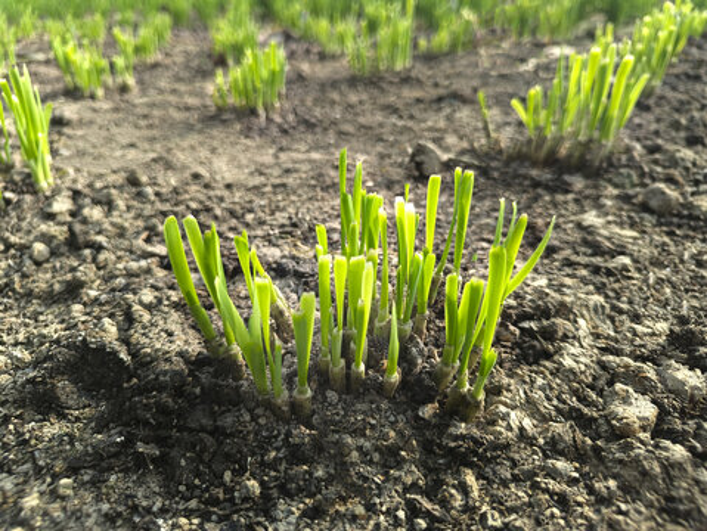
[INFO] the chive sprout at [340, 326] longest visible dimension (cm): 6.2
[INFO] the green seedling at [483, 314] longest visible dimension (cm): 8.8
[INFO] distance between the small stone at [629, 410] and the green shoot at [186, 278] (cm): 21.0
